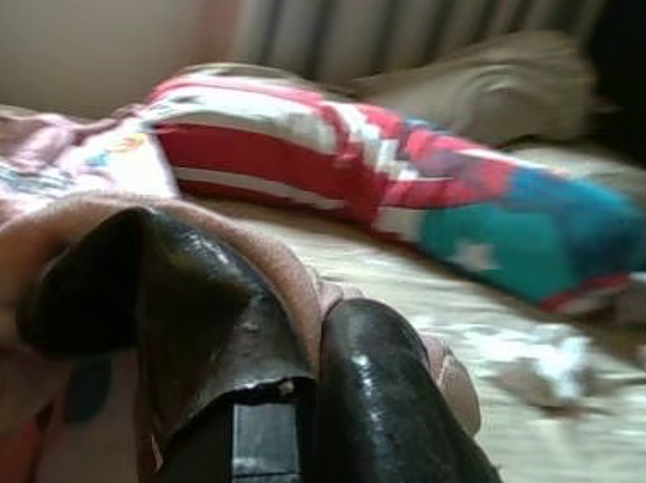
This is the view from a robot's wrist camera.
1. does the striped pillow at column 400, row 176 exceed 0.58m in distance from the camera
yes
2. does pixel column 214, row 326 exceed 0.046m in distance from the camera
yes
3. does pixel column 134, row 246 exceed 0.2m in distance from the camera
no
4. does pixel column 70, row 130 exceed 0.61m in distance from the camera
yes
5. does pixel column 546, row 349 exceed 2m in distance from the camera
no
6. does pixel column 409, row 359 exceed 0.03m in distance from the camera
yes
